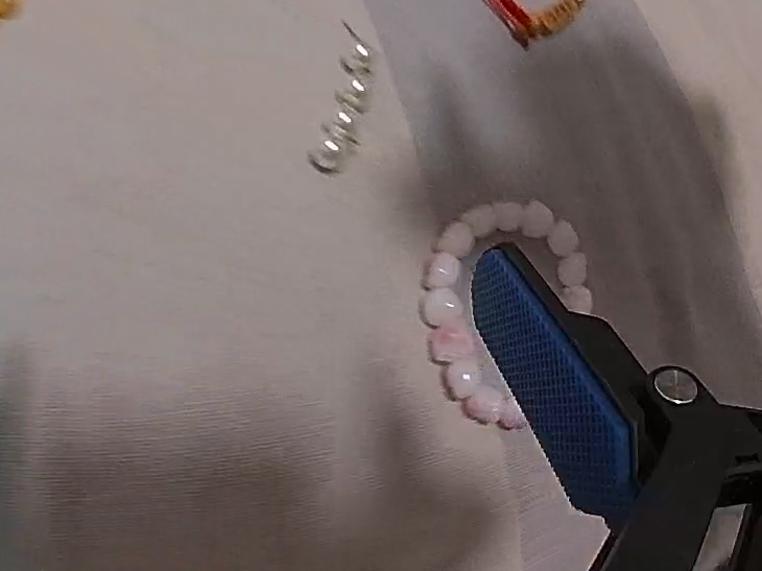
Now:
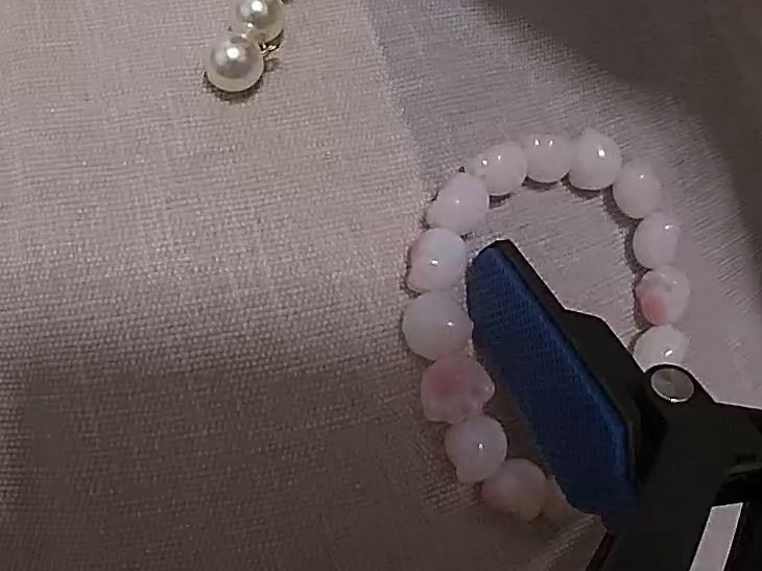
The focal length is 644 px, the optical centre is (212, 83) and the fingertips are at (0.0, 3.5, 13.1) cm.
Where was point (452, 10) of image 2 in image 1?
[458, 121]
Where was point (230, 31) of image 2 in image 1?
[326, 131]
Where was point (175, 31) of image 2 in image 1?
[290, 126]
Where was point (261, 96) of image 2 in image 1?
[345, 172]
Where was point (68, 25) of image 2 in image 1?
[220, 117]
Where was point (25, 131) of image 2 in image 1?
[198, 187]
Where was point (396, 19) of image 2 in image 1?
[424, 126]
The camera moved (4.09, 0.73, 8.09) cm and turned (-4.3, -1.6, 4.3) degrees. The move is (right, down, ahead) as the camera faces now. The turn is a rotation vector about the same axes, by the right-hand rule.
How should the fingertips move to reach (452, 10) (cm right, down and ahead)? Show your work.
Match in image 1: (458, 121)
Lens distortion: too large to triangulate
Estimated depth ≈ 13.8 cm
Right of the camera ≈ 5.4 cm
Down from the camera ≈ -1.6 cm
Offset = (right, down, depth) − fingertips = (5.4, -1.6, 13.8) − (0.0, 3.5, 13.1) = (5.4, -5.1, 0.7) cm
Between the fingers? no
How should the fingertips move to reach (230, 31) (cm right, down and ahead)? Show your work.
Match in image 1: (326, 131)
Lens distortion: small
Corrected for the turn = (326, 131) rotated by (4.3, 1.6, -4.3) degrees = (346, 73)
Shift in x = 346 − 230 = 116 px
Pixels from centre = 346 − 212 = 134 px
Depth = (focal length × move right − pixels from centre × move ahead) ÷ shift = (644 × 4.09 − 134 × 8.09) ÷ 116 = (2633.96 − 1084.06) ÷ 116 = 1549.9 ÷ 116 = 13.4 cm
Right of the camera = (x − centre x) × depth ÷ focal length = (230 − 212) × 13.4 ÷ 644 = 0.4 cm
Down from the camera = (y − centre y) × depth ÷ focal length = (31 − 83) × 13.4 ÷ 644 = -1.1 cm
Offset = (right, down, depth) − fingertips = (0.4, -1.1, 13.4) − (0.0, 3.5, 13.1) = (0.4, -4.6, 0.3) cm
Between the fingers? no
